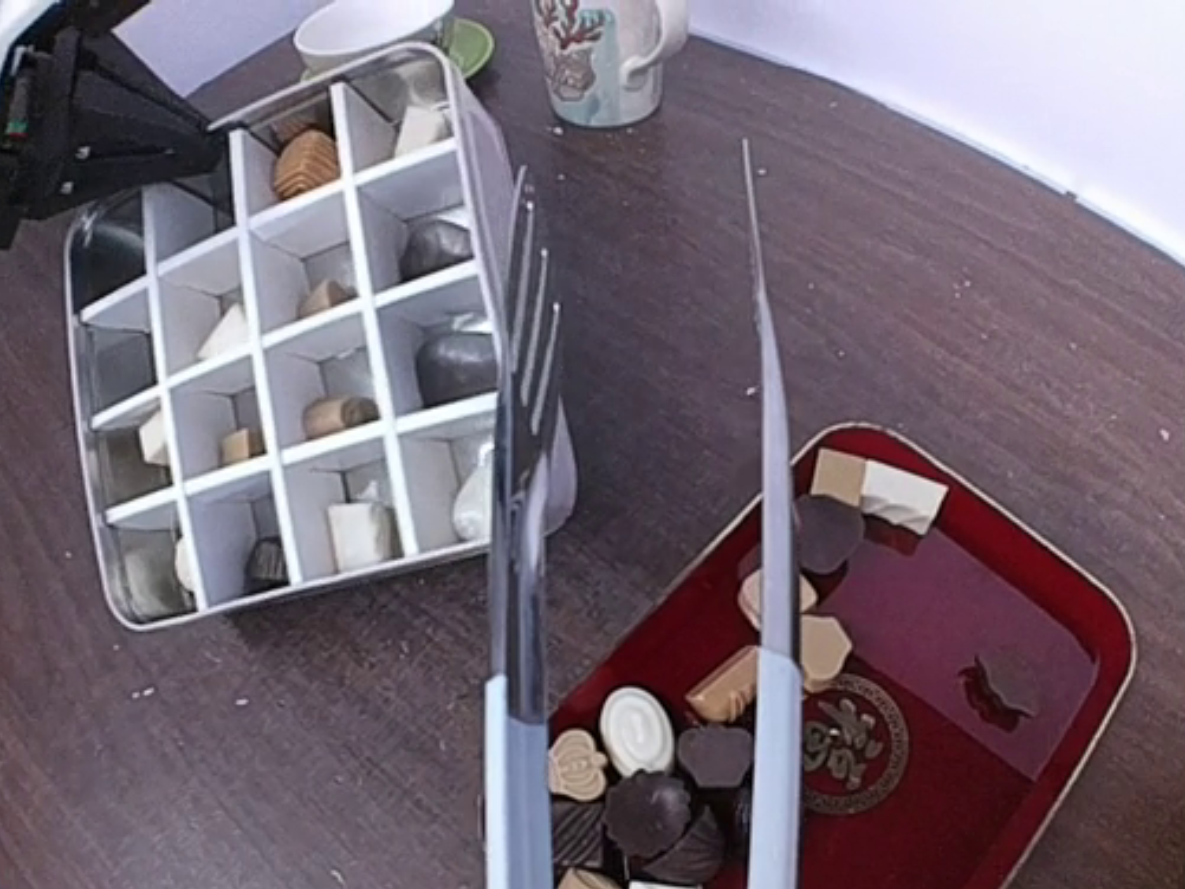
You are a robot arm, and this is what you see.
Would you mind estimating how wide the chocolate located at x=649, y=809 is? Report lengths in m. around 0.029 m
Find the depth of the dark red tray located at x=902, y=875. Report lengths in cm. around 26.7 cm
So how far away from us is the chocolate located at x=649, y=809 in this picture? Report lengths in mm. around 264 mm
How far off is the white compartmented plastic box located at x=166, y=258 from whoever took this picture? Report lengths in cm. around 26.0 cm
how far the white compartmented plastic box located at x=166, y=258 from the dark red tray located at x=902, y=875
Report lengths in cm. around 36.2 cm
